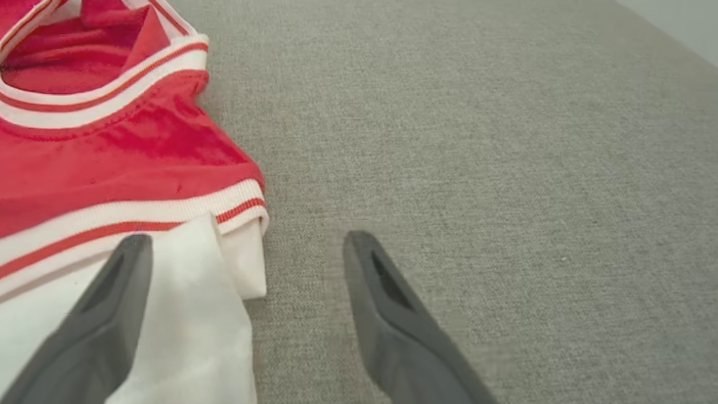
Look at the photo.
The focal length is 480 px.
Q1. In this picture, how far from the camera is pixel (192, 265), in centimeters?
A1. 12.9 cm

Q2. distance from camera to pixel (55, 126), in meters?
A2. 0.184 m

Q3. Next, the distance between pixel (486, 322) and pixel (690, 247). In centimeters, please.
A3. 9.1 cm

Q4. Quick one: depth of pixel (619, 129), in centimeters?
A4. 25.2 cm

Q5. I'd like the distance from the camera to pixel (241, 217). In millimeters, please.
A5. 150 mm

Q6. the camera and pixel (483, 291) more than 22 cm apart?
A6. nope

